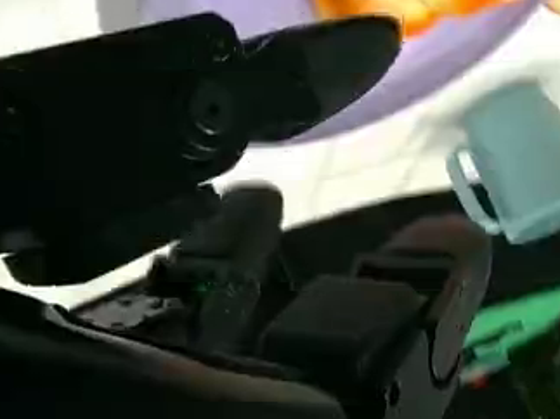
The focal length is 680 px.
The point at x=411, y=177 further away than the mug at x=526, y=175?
yes
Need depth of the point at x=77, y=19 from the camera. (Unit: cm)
26.4
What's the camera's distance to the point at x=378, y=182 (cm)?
54.4
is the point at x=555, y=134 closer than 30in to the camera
yes
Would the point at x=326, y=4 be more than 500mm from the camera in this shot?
no
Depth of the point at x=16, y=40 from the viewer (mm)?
264
